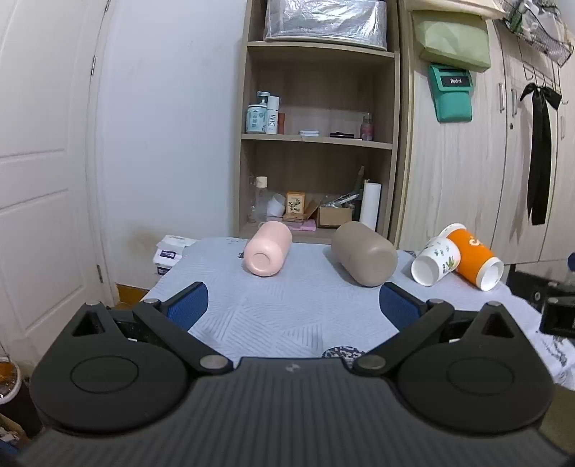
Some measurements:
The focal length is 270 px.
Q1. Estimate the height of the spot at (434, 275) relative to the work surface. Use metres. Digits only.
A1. 0.023

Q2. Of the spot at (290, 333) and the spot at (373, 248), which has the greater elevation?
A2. spot at (373, 248)

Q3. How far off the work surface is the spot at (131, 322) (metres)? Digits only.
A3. 0.129

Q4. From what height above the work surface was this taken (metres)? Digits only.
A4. 0.188

